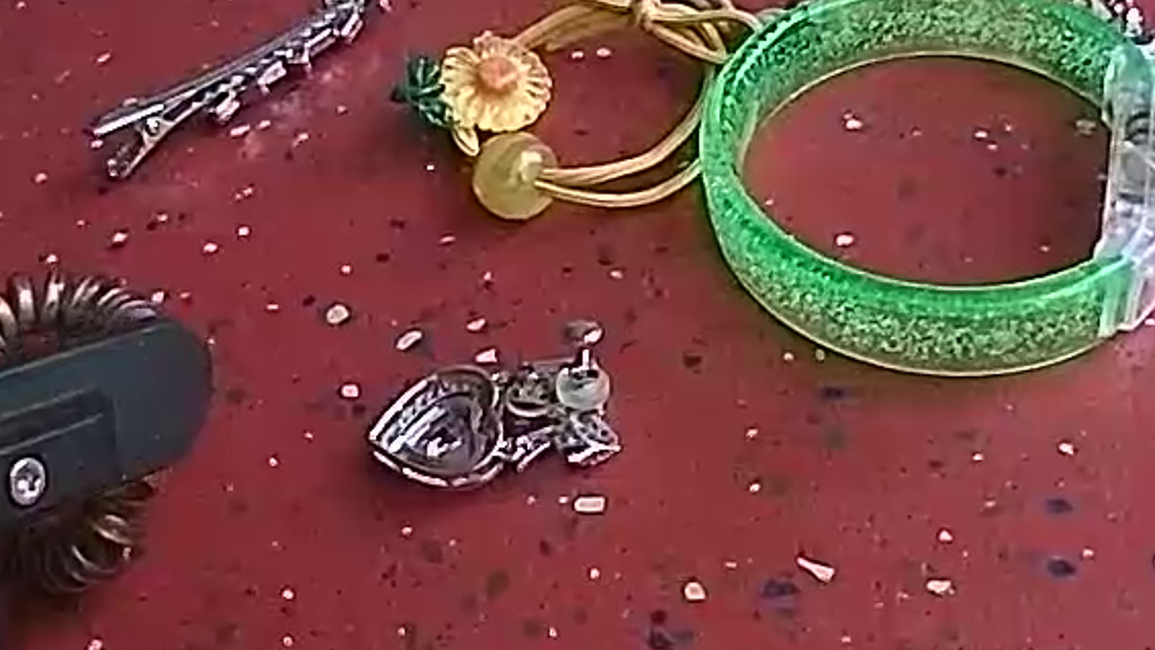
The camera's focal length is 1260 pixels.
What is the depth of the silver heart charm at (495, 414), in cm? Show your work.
True span ~ 3.4 cm
Edges: (367, 440), (610, 392)
Apparent span = sqrt((610 - 367)**2 + (440 - 392)**2) = 248 px
Distance = focal length * true span / apparent span = 1260 * 3.4 / 248 = 17.3 cm
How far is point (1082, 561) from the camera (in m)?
0.148
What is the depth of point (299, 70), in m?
0.226
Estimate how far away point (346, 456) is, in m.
0.176
